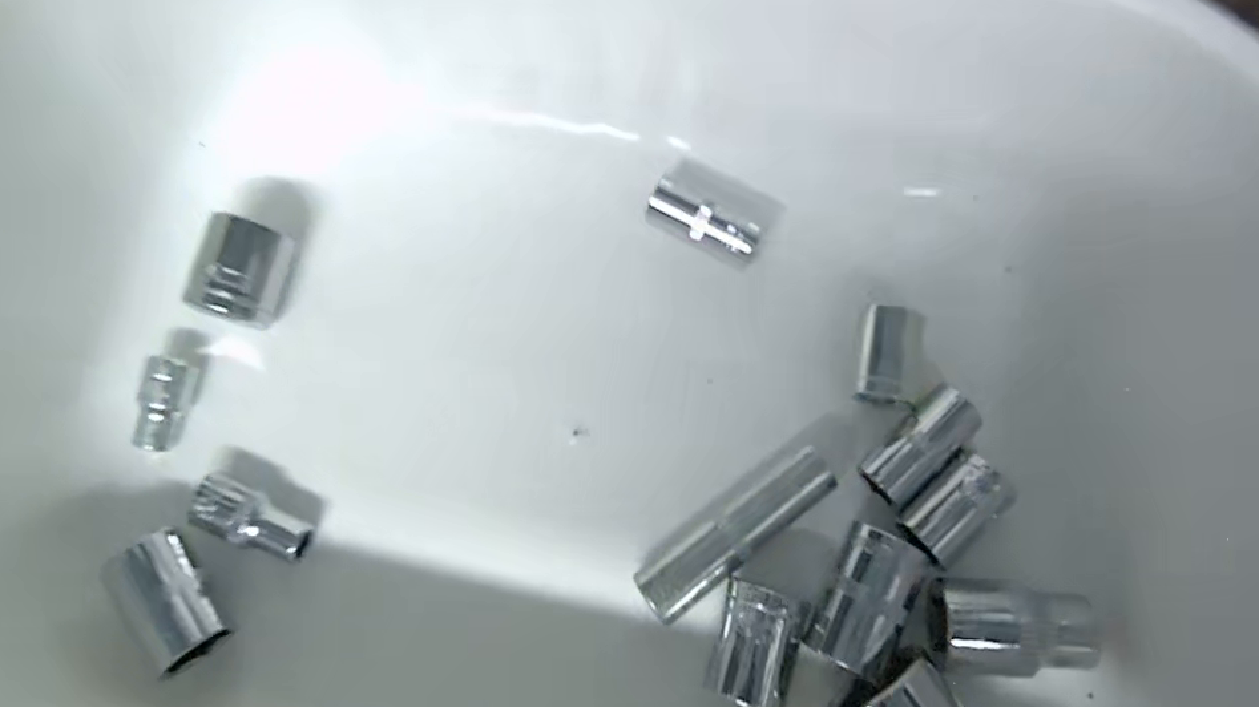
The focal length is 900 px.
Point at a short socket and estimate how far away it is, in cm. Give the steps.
Position in the image: (945, 421)
Opposite edges: (877, 491), (968, 400)
Size in the image = √((968 − 877)² + (491 − 400)²) = 129 px
Physical size ≈ 2.6 cm
Depth = focal length × physical size ÷ size in the image = 900 × 2.6 ÷ 129 = 18.1 cm
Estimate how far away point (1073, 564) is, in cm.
18.1
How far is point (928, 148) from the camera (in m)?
0.193
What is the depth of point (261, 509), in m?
0.202
